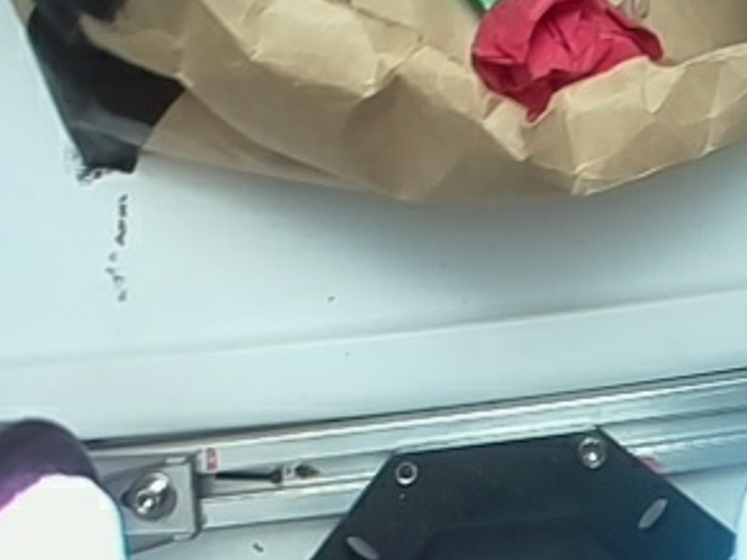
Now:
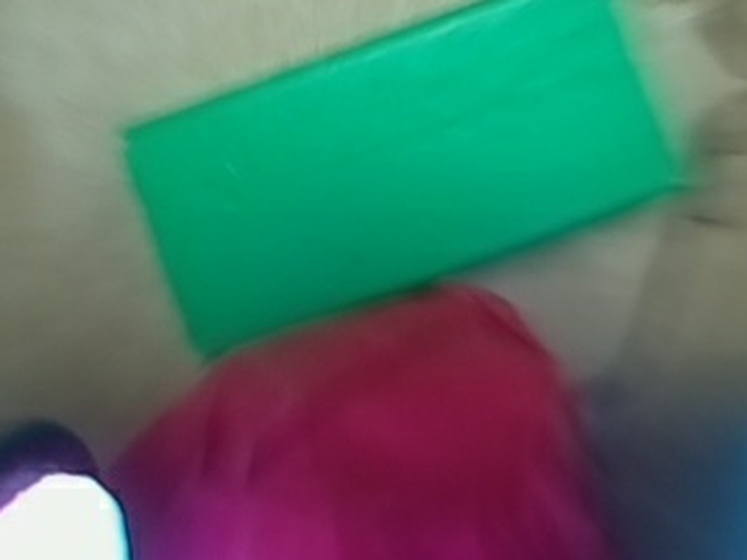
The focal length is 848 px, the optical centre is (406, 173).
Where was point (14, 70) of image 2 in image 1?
out of view
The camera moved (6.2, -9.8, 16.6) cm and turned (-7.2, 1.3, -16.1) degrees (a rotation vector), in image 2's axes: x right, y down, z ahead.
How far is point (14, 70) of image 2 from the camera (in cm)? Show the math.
Same point in image 1: out of view, so can't triangulate
Depth by eye ~ 10.7 cm
